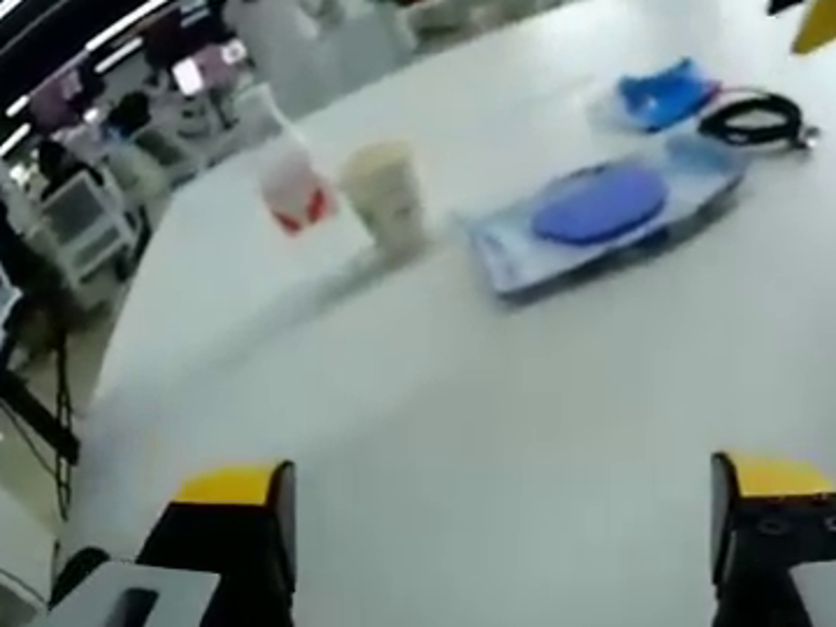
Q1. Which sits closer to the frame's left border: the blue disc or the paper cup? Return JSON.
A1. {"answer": "the paper cup"}

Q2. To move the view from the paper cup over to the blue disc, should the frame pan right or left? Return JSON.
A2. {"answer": "right"}

